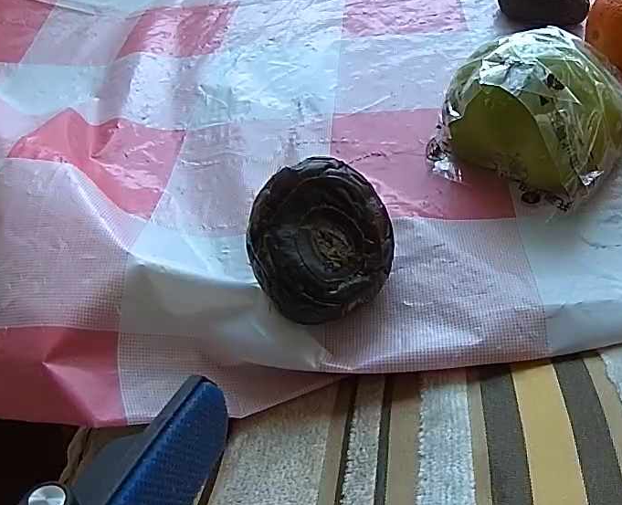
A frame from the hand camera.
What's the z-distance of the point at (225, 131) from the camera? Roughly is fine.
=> Roughly 0.20 m from the viewpoint.
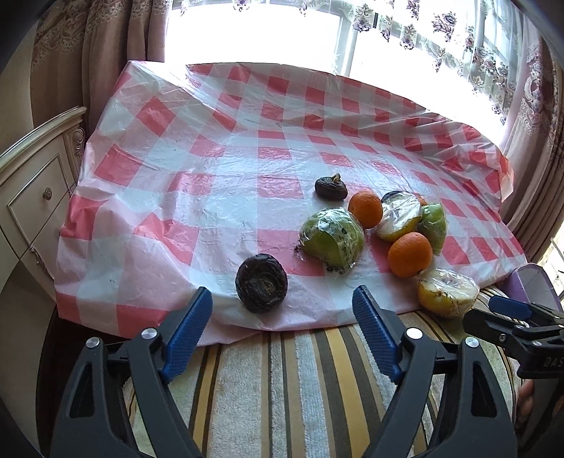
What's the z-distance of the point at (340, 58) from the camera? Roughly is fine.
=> Roughly 0.58 m from the viewpoint.
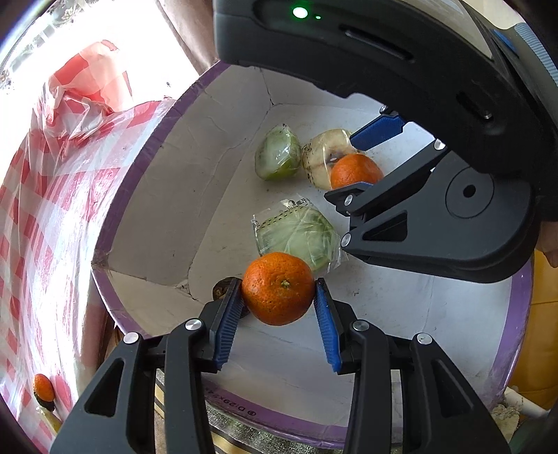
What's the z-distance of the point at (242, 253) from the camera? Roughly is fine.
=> Roughly 0.21 m from the viewpoint.
